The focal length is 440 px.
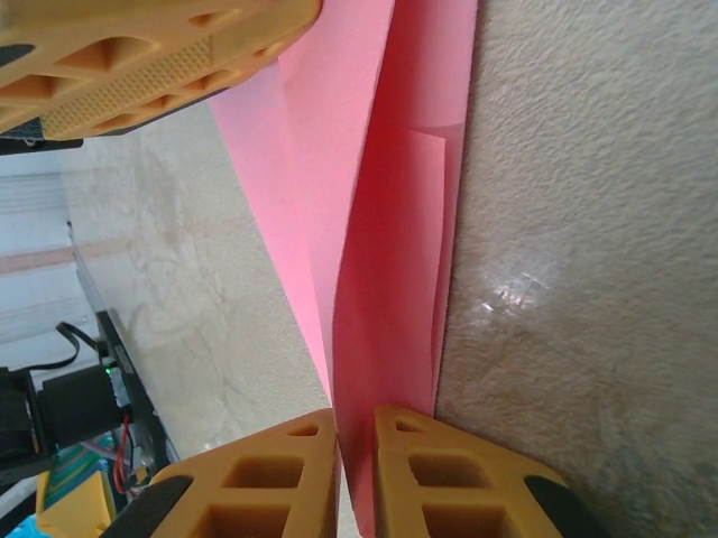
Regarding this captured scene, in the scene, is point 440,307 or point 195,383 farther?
point 195,383

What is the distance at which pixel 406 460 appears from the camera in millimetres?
68

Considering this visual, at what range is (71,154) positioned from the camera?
0.426 m

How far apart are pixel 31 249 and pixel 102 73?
67.6 cm

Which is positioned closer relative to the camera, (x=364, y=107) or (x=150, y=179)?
(x=364, y=107)

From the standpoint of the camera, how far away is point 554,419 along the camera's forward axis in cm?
6.4

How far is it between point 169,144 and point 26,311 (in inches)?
24.45

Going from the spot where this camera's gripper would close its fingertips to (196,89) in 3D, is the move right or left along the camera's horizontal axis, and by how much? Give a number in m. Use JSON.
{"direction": "left", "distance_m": 0.033}

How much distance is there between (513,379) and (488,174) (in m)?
0.032

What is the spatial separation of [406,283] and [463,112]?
1.20 inches

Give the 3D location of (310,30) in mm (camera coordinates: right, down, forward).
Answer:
(-8, -42, 79)

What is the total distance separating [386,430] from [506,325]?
29 mm

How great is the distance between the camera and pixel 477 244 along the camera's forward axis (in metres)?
0.068

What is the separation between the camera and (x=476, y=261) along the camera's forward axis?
6.9 centimetres

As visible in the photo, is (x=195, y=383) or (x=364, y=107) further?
(x=195, y=383)

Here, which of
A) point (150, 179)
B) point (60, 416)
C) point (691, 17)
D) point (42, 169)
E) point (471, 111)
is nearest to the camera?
point (691, 17)

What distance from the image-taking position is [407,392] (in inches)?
3.37

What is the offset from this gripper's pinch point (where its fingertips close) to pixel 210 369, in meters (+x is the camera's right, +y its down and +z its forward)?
(-0.067, 0.013, 0.107)

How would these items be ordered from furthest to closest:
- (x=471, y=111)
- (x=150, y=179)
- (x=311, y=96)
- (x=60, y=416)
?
(x=60, y=416) > (x=150, y=179) > (x=311, y=96) > (x=471, y=111)

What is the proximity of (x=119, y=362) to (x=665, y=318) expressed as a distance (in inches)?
17.89

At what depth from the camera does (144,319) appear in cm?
30.5

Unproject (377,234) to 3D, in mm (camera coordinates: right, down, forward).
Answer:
(4, -6, 82)

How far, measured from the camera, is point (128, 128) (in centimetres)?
10.3

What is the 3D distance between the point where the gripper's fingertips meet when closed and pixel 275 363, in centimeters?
5.4

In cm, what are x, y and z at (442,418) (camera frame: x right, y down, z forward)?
(1.6, 2.9, 8.3)

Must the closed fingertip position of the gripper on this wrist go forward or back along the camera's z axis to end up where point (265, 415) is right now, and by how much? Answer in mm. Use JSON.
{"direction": "forward", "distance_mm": 64}

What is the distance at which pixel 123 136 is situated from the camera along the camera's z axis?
236 millimetres
